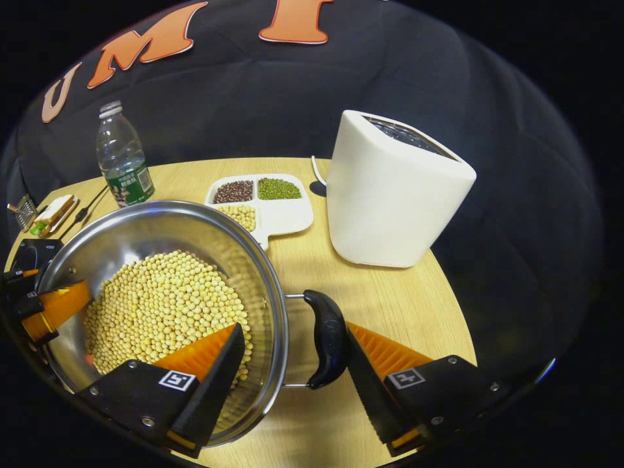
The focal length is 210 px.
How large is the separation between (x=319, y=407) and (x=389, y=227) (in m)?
0.216

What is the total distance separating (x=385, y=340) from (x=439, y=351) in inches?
5.61

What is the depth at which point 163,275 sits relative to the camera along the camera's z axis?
19.2 centimetres

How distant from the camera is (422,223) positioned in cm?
21.5

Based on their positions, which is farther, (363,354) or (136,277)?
(136,277)

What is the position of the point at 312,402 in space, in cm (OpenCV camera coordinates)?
(0.7, 16.6, 13.2)

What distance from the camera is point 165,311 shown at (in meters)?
0.162

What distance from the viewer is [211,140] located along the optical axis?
1.583 feet

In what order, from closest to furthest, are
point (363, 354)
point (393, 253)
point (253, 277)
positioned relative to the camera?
point (363, 354) → point (253, 277) → point (393, 253)

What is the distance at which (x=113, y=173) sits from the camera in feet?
0.569

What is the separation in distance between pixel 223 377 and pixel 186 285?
5.63 inches

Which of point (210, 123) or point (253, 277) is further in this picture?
point (210, 123)

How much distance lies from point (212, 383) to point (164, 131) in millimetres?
645

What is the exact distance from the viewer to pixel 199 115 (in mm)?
419

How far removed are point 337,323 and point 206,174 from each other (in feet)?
1.416

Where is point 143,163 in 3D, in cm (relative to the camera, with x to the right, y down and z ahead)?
(-21.6, -11.6, 20.5)

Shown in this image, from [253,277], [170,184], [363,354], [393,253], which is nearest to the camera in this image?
[363,354]

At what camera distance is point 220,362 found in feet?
0.265

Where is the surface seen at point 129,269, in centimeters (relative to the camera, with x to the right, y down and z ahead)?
(-21.7, 4.2, 18.4)

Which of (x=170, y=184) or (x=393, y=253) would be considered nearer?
(x=393, y=253)

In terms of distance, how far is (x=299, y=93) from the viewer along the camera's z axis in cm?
42.9

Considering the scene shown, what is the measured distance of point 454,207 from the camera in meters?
0.196

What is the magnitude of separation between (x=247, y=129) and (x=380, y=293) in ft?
1.716
